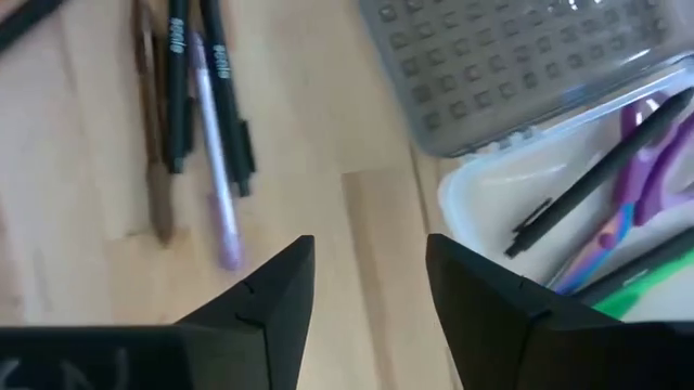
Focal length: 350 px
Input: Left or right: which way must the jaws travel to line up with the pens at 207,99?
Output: Left.
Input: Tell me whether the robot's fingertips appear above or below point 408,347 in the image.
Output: Above.
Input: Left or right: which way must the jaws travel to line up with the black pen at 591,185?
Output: Right.
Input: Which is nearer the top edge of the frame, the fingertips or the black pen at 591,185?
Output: The black pen at 591,185.
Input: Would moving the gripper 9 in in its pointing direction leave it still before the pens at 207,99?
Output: No.
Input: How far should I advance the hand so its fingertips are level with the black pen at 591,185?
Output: 10.1 cm.
